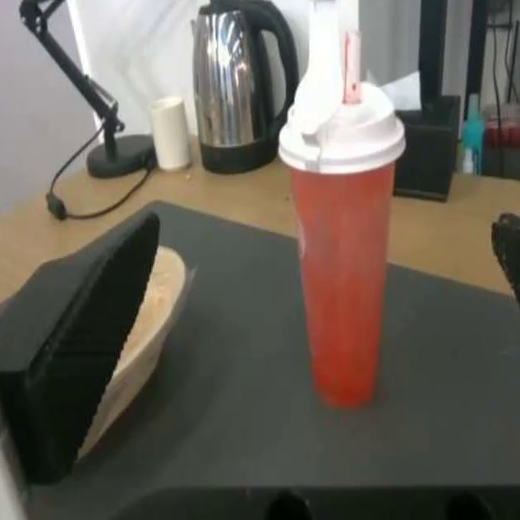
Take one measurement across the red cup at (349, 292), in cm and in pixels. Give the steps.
Physical size ≈ 16.7 cm
Edge pixels: (342, 174), (357, 406)
Apparent size = √((357 - 342)² + (406 - 174)²) = 232 px
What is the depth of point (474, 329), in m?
0.396
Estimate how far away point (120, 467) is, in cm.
31.8
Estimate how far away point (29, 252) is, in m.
0.594
